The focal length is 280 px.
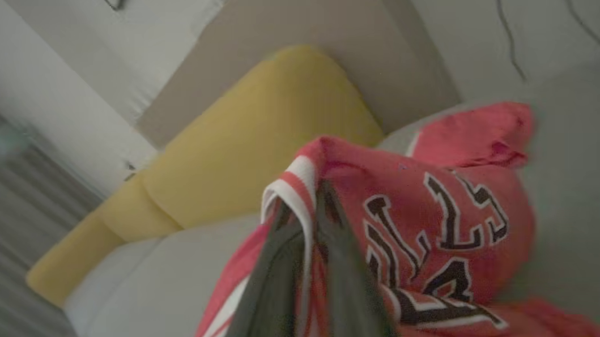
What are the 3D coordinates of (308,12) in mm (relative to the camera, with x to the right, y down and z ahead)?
(24, -445, 780)

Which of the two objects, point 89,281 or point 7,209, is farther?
point 7,209

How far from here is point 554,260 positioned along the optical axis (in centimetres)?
23.9

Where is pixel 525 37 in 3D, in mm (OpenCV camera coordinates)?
(686, -401, 789)

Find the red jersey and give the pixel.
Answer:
[458, 217]

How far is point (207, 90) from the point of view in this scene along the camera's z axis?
46.97 inches

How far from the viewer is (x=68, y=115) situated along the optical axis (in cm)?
196.3

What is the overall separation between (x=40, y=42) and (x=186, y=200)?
1.25 metres

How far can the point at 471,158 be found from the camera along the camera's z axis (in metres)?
0.35

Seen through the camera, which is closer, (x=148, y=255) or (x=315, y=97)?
(x=315, y=97)

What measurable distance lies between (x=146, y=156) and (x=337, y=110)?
5.130 feet

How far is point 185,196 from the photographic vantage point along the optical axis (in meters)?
1.21

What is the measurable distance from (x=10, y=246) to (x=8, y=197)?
1.516 feet

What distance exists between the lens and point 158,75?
166.0 centimetres

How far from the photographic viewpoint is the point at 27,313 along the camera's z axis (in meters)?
2.49

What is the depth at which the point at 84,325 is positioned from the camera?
1.22 m

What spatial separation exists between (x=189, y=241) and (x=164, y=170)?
1.060ft

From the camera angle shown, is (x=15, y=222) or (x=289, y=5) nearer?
(x=289, y=5)
